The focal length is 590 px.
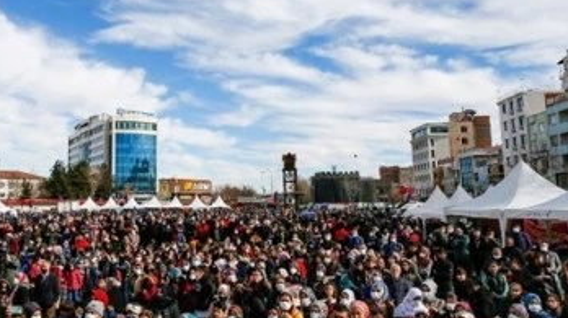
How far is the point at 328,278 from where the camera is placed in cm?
1129

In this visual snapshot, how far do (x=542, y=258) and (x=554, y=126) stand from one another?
63020mm

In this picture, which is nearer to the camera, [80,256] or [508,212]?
[80,256]

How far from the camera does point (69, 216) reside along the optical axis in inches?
1511

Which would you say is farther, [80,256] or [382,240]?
[382,240]

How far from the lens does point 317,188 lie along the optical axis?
69.6 m

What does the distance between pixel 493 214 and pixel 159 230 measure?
12181 mm

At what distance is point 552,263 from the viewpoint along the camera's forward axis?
44.9 ft

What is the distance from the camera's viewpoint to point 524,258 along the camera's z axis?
44.1 feet

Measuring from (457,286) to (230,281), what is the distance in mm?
3946

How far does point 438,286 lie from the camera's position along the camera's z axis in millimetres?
12673

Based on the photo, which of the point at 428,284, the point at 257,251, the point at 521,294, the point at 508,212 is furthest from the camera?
the point at 508,212

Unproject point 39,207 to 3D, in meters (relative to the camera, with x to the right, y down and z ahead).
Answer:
(-23.62, 4.85, 54.01)

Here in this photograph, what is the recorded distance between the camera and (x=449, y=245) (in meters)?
18.3

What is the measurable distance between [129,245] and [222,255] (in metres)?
3.84

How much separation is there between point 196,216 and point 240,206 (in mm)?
38748

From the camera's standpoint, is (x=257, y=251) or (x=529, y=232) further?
(x=529, y=232)

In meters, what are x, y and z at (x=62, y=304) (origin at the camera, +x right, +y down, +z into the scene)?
(-3.35, 2.21, 8.56)

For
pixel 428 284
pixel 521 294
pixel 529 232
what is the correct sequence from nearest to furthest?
pixel 521 294 < pixel 428 284 < pixel 529 232

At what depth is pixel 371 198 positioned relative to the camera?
71.5 meters

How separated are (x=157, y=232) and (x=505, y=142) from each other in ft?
232

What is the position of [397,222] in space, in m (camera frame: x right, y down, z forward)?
(5.20, 3.02, 30.10)

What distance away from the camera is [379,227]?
28.0 meters
